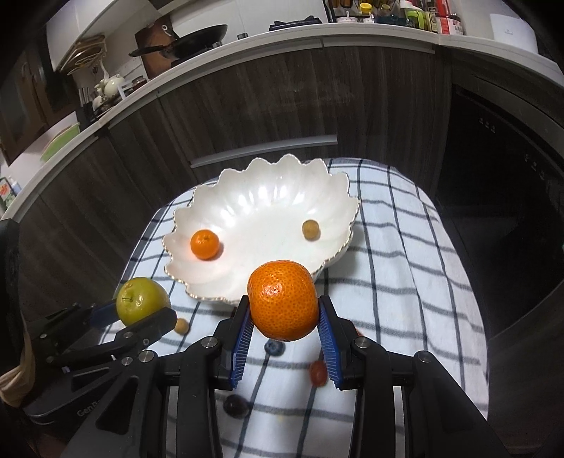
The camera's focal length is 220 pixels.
I'm about to grab the large orange near x=281, y=288. How wide is it in mm? Roughly is fine. Leave out the unit. 33
Checking: how far is the blueberry near x=235, y=406 from my camera right now in mm? Roughly is fine. Leave out the unit. 168
Estimate the distance between the camera and the white scalloped bowl. Report lengths in mm. Roughly is fine. Leave out the unit. 388
